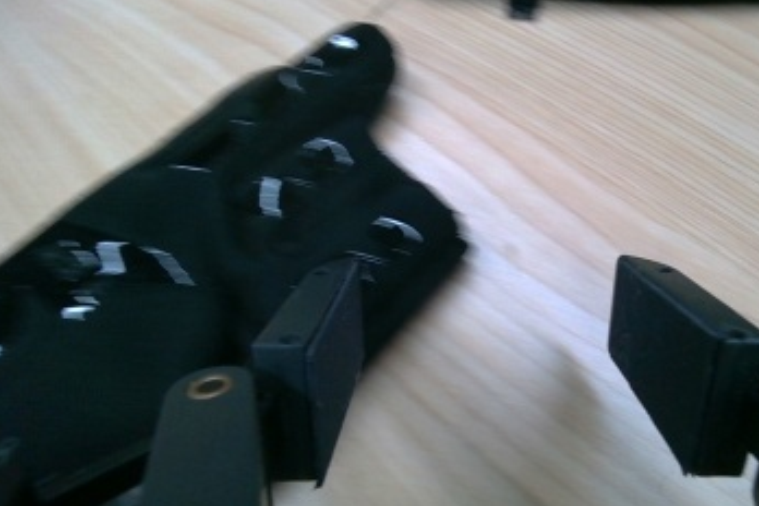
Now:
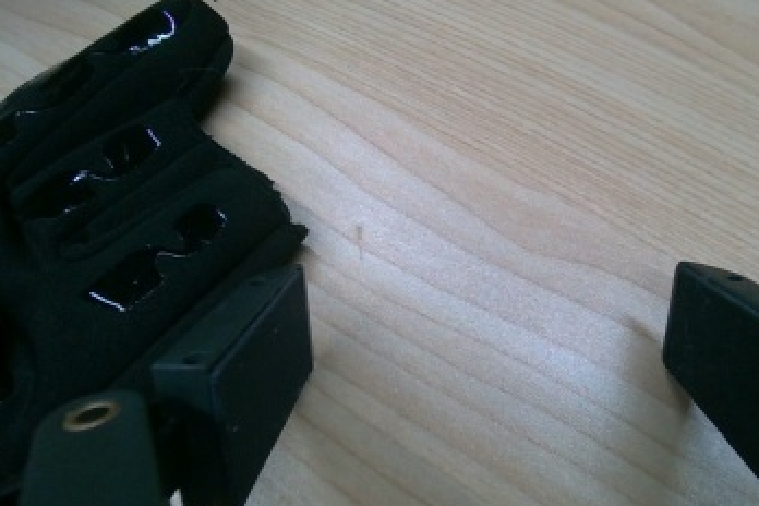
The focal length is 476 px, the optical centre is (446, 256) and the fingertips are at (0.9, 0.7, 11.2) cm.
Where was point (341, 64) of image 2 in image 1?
[489, 90]
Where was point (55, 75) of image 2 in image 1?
[258, 87]
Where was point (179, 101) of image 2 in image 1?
[359, 118]
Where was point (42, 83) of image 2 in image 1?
[248, 95]
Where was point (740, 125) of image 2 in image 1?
out of view
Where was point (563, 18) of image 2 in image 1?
[695, 63]
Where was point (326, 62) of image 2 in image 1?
[475, 87]
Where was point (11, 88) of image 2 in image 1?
[211, 91]
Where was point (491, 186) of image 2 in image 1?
[627, 220]
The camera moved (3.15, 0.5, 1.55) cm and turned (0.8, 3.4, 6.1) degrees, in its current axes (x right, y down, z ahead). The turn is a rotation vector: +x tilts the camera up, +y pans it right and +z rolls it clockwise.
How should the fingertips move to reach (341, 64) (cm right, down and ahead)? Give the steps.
Same point in image 1: (489, 90)
Lens distortion: small
With the camera's turn undone = (489, 90) rotated by (-0.8, -3.4, -6.1) degrees = (443, 96)
Disparity in x = 443 - 341 = 102 px
Pixels from centre = 443 - 446 = -3 px
Depth = (focal length * move right - pixels from centre * move ahead) / disparity = (476 * 3.15 - (-3) * 1.55) / 102 = (1499.4 - (-4.65)) / 102 = 1504.05 / 102 = 14.7 cm
Right of the camera = (x - centre x) * depth / focal length = (341 - 446) * 14.7 / 476 = -3.2 cm
Down from the camera = (y - centre y) * depth / focal length = (64 - 256) * 14.7 / 476 = -5.9 cm
Offset = (right, down, depth) - fingertips = (-3.2, -5.9, 14.7) - (0.9, 0.7, 11.2) = (-4.1, -6.6, 3.5) cm
Between the fingers? no
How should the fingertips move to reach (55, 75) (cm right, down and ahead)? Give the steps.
Same point in image 1: (258, 87)
Lens distortion: small
With the camera's turn undone = (258, 87) rotated by (-0.8, -3.4, -6.1) degrees = (208, 113)
Disparity in x = 208 - 55 = 153 px
Pixels from centre = 208 - 446 = -238 px
Depth = (focal length * move right - pixels from centre * move ahead) / disparity = (476 * 3.15 - (-238) * 1.55) / 153 = (1499.4 - (-368.9)) / 153 = 1868.3 / 153 = 12.2 cm
Right of the camera = (x - centre x) * depth / focal length = (55 - 446) * 12.2 / 476 = -10.0 cm
Down from the camera = (y - centre y) * depth / focal length = (75 - 256) * 12.2 / 476 = -4.6 cm
Offset = (right, down, depth) - fingertips = (-10.0, -4.6, 12.2) - (0.9, 0.7, 11.2) = (-10.9, -5.3, 1.0) cm
Between the fingers? no
